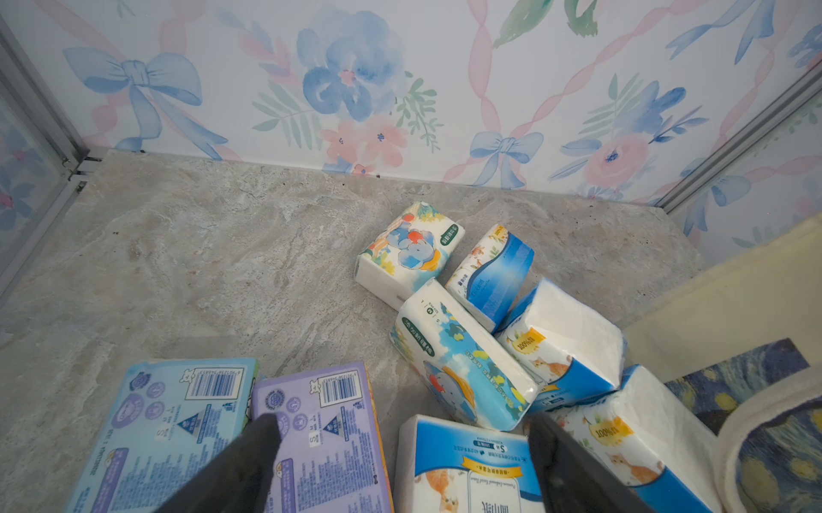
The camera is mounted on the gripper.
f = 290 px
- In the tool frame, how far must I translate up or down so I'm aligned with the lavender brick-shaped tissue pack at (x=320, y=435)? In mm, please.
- The up/down move of the end effector in its own frame that lines it up with the lavender brick-shaped tissue pack at (x=320, y=435) is 136 millimeters down.
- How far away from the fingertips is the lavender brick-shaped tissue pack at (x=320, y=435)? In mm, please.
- About 175 millimeters from the lavender brick-shaped tissue pack at (x=320, y=435).
